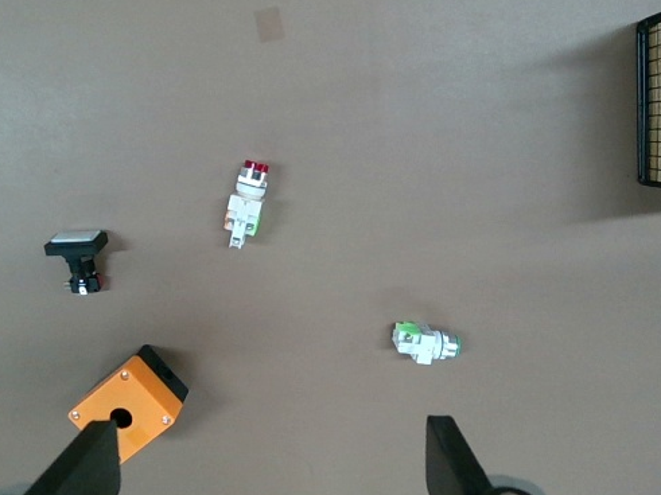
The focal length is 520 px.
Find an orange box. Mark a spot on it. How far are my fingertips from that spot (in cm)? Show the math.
Where the fingertips would meet: pixel (275, 430), depth ≈ 16.4 cm
Orange box: pixel (127, 405), depth ≈ 48.7 cm
Ahead = object depth - fingertip depth = 48.7 - 16.4 = 32.3 cm
Right of the fingertips ≈ -16.0 cm
Down from the fingertips ≈ 10.0 cm
Distance = sqrt(ahead^2 + right^2 + down^2) = sqrt(32.3^2 + (-16.0)^2 + 10.0^2) = 37.4 cm
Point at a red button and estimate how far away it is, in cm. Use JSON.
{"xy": [248, 201], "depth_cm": 49.5}
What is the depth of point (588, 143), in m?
0.512
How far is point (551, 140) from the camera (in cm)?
51.1
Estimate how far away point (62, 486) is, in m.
0.115
